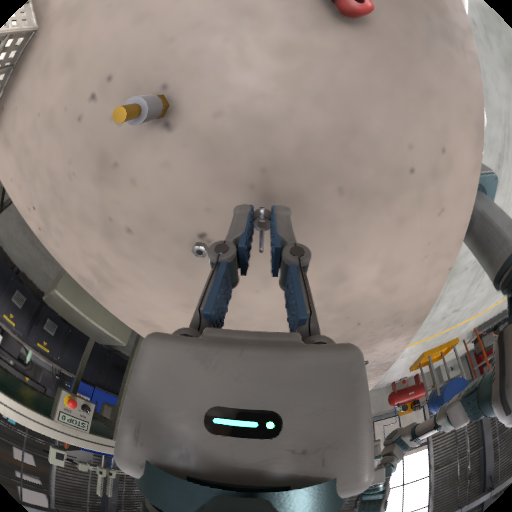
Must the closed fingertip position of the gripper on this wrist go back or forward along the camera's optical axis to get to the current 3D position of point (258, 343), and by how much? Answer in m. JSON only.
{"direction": "back", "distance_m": 0.078}

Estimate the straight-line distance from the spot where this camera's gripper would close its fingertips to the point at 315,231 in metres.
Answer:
0.098

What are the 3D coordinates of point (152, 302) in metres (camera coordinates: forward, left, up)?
(0.330, 0.184, -0.083)

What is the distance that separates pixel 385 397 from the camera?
432.6cm

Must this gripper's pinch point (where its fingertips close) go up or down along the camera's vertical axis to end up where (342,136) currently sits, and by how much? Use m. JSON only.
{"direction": "up", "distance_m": 0.084}

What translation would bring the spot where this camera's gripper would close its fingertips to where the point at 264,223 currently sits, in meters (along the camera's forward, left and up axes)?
(0.013, -0.003, 0.008)

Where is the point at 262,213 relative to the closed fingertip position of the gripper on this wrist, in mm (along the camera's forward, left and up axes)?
(-12, 0, 10)

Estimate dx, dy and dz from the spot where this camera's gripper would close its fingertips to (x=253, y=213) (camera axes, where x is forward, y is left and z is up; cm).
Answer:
(0.4, 0.5, 1.3)

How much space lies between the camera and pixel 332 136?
14.4 centimetres

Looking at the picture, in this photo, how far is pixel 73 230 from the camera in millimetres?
223

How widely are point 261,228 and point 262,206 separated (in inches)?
0.95

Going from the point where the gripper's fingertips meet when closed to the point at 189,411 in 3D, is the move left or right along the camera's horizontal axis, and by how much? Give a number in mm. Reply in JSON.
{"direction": "left", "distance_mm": 20}

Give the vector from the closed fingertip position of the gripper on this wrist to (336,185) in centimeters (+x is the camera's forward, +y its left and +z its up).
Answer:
(3.9, -7.1, 5.0)

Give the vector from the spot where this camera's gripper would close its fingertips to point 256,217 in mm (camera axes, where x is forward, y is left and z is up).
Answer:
(4, 3, 10)

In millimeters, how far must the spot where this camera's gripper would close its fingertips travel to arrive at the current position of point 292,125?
92

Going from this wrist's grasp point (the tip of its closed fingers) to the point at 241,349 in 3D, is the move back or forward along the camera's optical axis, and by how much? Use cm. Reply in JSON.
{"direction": "back", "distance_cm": 8.2}

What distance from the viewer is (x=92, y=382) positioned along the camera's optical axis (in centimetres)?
202.3

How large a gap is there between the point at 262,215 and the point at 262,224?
2.3 centimetres

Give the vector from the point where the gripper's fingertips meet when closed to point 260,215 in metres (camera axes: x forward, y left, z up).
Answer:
(-0.010, 0.001, 0.009)
